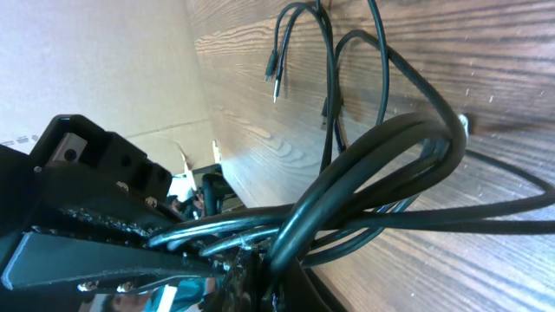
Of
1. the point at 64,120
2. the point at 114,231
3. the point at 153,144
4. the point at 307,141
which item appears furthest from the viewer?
the point at 153,144

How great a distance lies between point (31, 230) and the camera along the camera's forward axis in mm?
105

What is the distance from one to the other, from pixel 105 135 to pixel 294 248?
13.0 centimetres

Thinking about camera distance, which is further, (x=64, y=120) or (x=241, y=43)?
(x=241, y=43)

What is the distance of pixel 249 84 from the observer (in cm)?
47.1

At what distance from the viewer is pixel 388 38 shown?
19.4 centimetres

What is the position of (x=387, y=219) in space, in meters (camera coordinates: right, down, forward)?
(0.033, 0.019, 0.082)

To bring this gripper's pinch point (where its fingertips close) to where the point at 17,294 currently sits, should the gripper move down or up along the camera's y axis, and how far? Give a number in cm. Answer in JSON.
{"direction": "down", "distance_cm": 1.8}

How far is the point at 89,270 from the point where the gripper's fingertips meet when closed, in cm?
6.7

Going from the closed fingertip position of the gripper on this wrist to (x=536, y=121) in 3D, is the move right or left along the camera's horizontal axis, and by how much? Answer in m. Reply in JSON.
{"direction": "right", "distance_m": 0.123}

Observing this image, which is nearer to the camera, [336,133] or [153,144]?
[336,133]

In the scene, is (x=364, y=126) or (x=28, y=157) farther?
(x=364, y=126)

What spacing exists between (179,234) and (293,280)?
1.97 inches

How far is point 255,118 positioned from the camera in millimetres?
490

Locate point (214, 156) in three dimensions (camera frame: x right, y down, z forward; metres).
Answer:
(-0.193, 0.006, 0.902)

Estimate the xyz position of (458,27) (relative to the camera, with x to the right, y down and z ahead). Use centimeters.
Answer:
(9.9, -6.9, 15.1)

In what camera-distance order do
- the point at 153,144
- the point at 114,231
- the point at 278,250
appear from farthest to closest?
the point at 153,144 > the point at 114,231 > the point at 278,250

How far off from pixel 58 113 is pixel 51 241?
0.753 metres

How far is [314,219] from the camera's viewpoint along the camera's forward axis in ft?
0.235

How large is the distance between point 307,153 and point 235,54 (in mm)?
253

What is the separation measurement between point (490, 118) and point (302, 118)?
0.681 feet

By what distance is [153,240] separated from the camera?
0.104 m

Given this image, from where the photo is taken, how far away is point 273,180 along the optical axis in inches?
19.30

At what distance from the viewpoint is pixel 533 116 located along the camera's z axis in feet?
0.432

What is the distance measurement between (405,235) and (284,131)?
0.211 m

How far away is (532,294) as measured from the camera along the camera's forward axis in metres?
0.155

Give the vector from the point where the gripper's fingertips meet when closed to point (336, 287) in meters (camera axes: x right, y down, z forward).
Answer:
(0.083, 0.145, 0.284)
